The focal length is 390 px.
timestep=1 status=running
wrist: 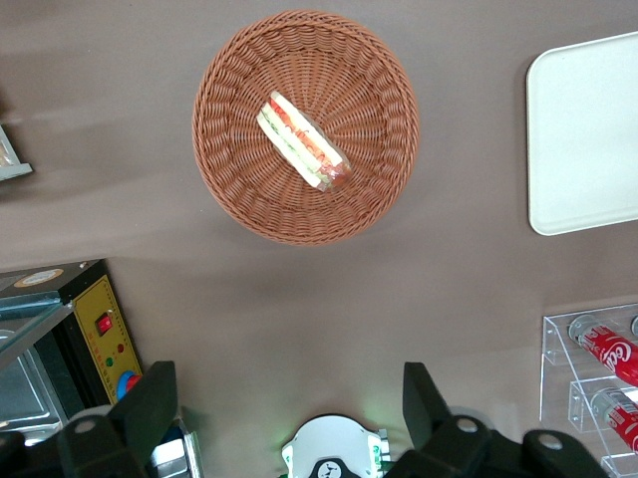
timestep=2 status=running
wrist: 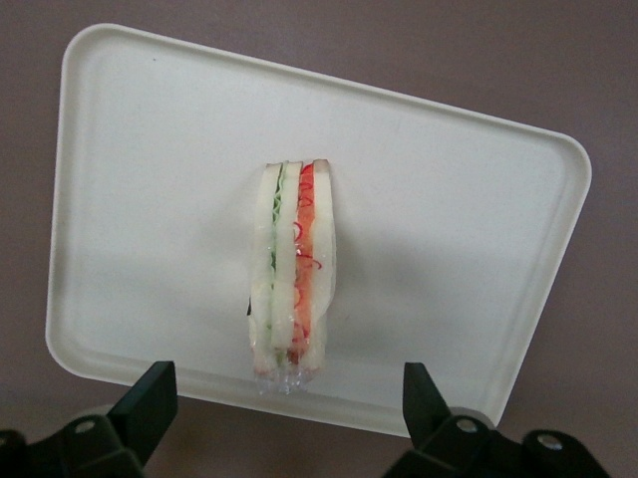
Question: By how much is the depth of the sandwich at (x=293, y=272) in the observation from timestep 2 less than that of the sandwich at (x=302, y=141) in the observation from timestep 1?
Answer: 9.1 inches.

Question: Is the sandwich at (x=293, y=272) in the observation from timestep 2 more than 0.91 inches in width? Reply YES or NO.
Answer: YES.

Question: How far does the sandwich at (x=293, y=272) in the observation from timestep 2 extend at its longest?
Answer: 5.7 inches.

